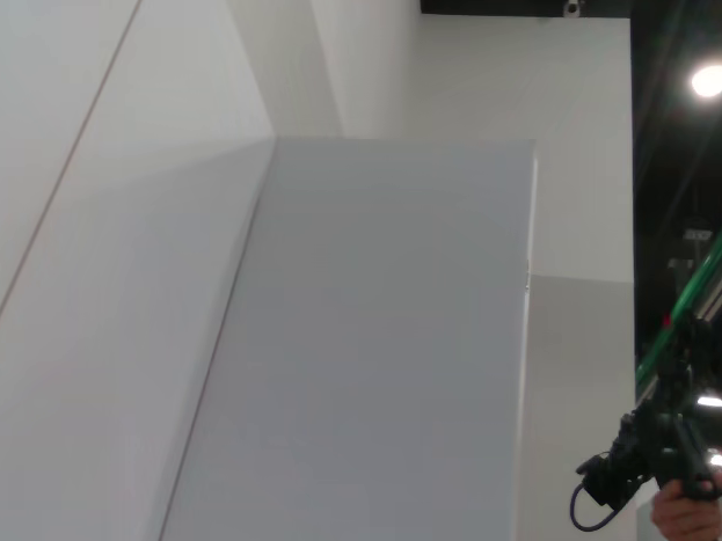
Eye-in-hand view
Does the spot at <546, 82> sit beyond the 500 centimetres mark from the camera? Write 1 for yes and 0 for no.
0
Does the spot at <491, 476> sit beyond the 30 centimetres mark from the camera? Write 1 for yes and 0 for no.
1
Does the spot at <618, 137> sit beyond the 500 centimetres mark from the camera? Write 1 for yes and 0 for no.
0
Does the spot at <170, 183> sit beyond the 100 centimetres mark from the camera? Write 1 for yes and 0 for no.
0
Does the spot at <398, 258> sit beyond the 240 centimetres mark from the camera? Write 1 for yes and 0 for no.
0
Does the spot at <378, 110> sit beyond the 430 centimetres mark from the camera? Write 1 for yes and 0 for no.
0
